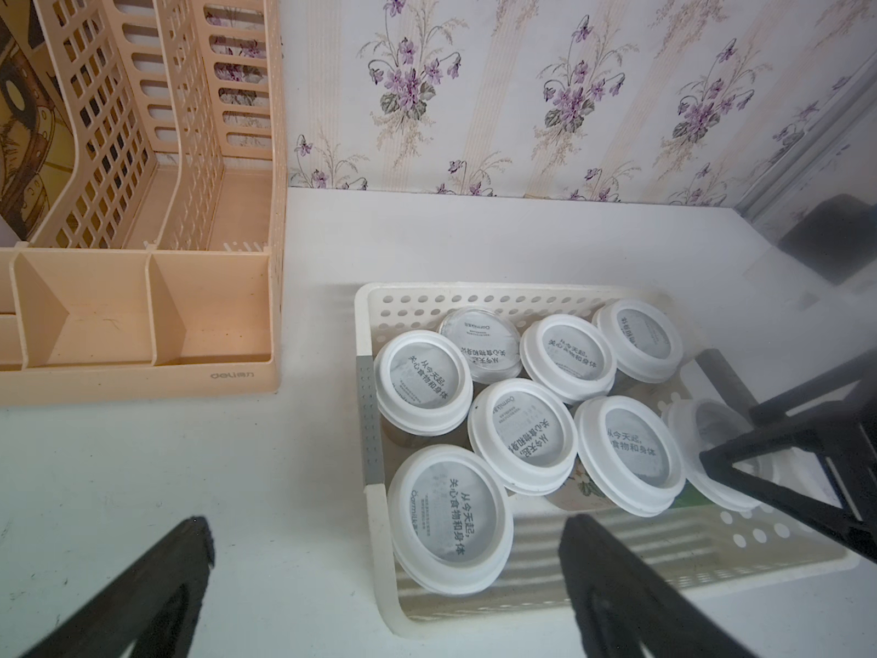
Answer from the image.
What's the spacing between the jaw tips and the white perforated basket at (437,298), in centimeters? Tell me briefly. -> roughly 22.7 cm
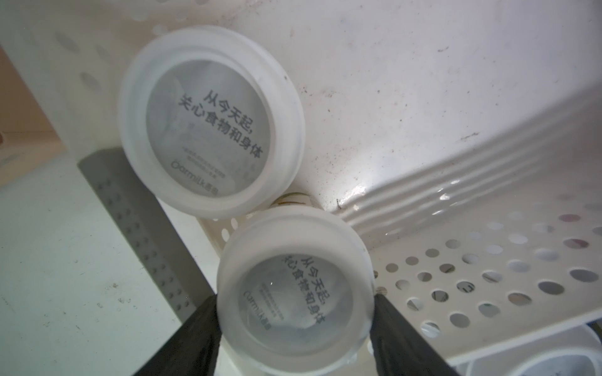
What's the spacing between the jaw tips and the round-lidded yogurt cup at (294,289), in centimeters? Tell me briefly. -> roughly 1.4 cm
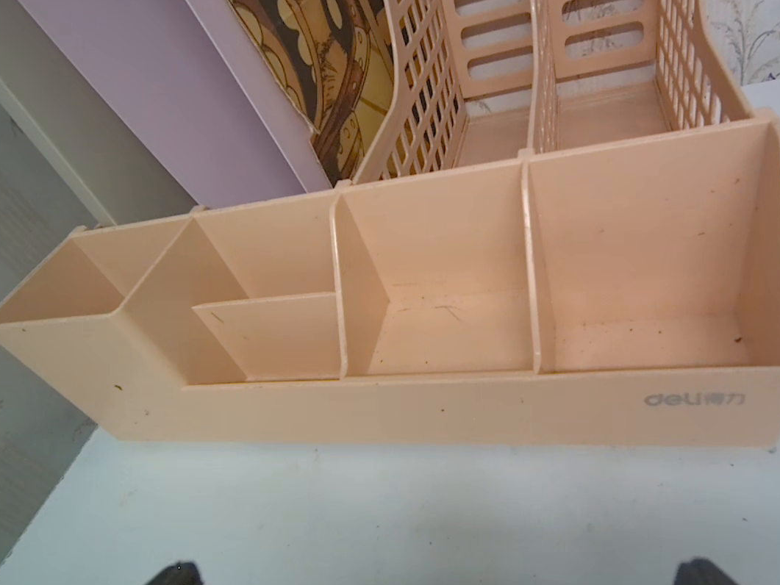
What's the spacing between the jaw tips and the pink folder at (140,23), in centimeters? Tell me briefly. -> roughly 21.5 cm
